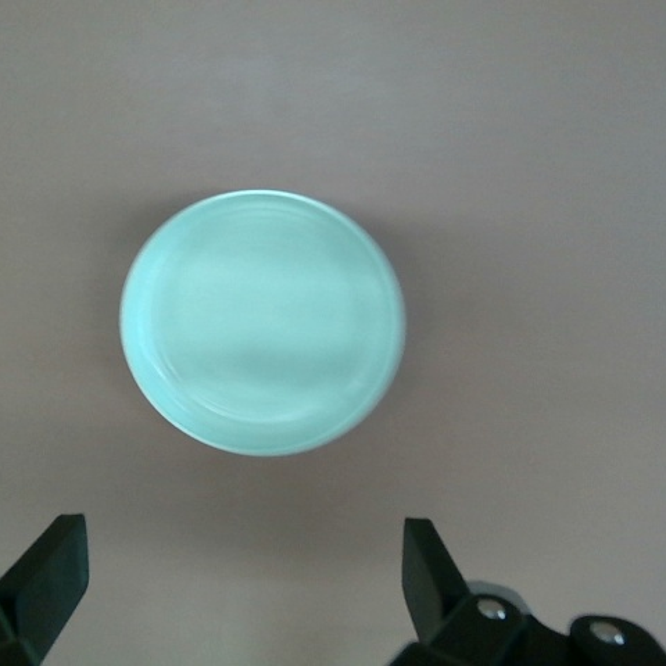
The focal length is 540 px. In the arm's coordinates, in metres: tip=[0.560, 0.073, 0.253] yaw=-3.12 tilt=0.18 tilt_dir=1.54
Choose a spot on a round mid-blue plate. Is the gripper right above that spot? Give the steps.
Round mid-blue plate: pixel (262, 304)
Where the gripper would land: (271, 316)
Error right in the picture ≈ -0.007 m
Error up in the picture ≈ 0.009 m
Picture right, in the arm's axes = (cos(yaw), sin(yaw)) = (cos(-3.12), sin(-3.12)) = (-1.000, -0.022)
Picture up, in the arm's axes = (-sin(yaw), cos(yaw)) = (0.022, -1.000)
Move = error right * picture right + error up * picture up = -0.007 * (-1.000, -0.022) + 0.009 * (0.022, -1.000) = (0.007, -0.009) m
Target = tip + move = (0.560, 0.073) + (0.007, -0.009) = (0.567, 0.064) m
Length of the move = sqrt(0.007^2 + (-0.009)^2) = 0.011 m
Lined up (within 0.02 m)? 0.011 < 0.02, so yes
